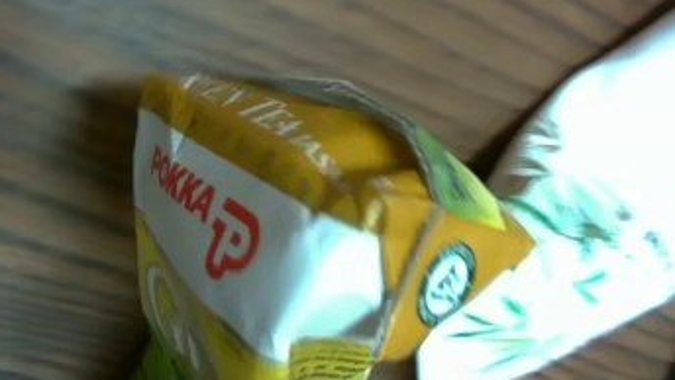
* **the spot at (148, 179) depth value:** 10.2 centimetres.
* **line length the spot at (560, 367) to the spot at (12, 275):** 18.3 centimetres.
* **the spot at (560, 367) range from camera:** 22.9 centimetres.
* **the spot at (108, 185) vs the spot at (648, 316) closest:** The spot at (108, 185).
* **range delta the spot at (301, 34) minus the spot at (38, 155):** 2.8 centimetres.
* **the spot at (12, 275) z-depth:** 12.2 centimetres.
